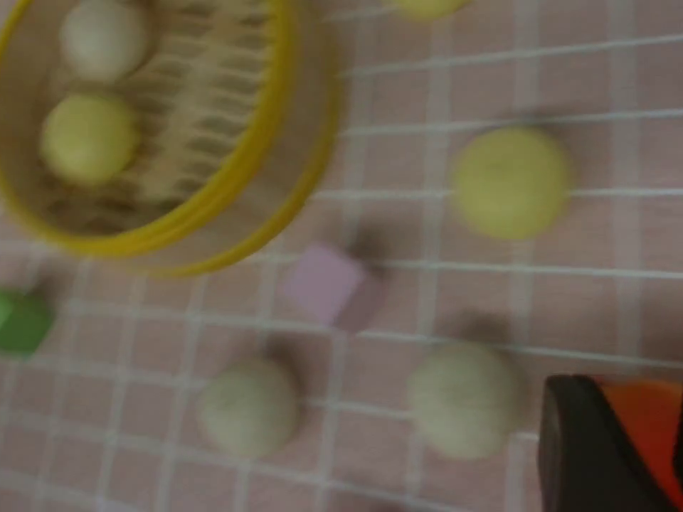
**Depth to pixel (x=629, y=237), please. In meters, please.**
About 0.305 m from the camera.

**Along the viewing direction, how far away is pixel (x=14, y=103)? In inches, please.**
17.2 in or so.

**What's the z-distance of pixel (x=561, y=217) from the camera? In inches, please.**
I'd say 12.7 in.

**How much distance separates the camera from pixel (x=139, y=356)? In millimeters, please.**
412 mm from the camera.

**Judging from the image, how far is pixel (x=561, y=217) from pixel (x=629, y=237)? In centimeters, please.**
It's about 3.4 cm.

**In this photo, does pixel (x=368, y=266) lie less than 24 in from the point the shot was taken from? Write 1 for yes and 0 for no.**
1

